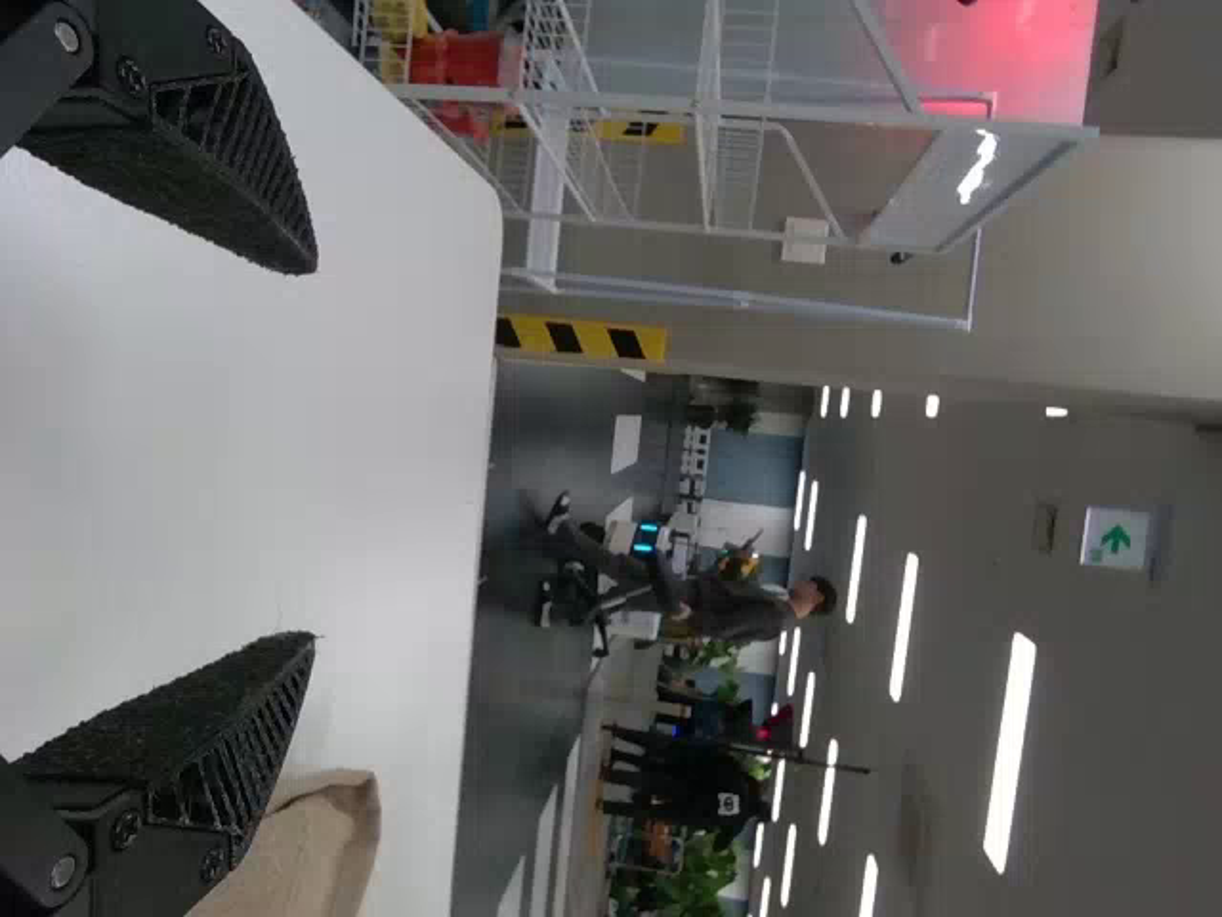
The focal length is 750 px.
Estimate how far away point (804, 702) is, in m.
9.140
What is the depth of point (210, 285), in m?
0.290
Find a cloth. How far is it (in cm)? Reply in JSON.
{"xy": [308, 868], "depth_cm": 37.7}
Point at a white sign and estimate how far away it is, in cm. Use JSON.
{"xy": [1117, 533], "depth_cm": 286.4}
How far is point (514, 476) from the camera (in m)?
3.756
